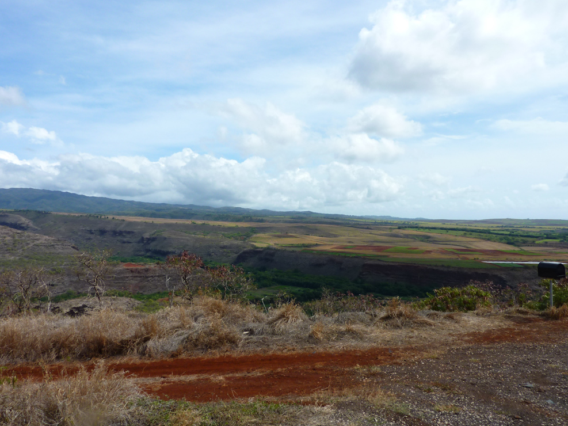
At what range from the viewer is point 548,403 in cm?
466

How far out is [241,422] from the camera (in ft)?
13.1

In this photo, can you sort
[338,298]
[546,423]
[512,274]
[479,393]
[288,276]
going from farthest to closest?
[288,276]
[512,274]
[338,298]
[479,393]
[546,423]

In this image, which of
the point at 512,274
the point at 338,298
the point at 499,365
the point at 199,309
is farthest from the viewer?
the point at 512,274

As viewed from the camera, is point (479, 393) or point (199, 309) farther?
point (199, 309)

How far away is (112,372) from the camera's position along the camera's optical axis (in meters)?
5.40

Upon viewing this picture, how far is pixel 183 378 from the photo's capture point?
5844 mm

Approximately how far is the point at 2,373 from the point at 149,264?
217ft

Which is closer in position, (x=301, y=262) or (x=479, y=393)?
(x=479, y=393)

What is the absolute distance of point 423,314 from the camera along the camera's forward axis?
9.77 metres

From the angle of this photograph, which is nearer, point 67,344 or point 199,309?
point 67,344

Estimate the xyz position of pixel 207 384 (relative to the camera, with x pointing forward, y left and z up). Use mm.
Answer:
(5548, 1361, -3072)

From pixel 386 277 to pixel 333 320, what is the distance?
173 ft

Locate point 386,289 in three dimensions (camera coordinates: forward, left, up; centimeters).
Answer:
(5447, -1797, -1349)

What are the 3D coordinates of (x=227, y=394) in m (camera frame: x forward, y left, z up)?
(5.12, 0.94, -3.00)

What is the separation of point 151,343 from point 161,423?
11.6 feet

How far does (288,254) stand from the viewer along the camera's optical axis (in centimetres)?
7905

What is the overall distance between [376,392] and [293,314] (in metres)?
4.13

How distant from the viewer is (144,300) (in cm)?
3820

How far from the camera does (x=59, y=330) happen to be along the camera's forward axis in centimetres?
724

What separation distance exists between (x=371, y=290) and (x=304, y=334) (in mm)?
51046

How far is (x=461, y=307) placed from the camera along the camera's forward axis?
36.9 ft

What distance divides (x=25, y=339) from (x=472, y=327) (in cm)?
1103
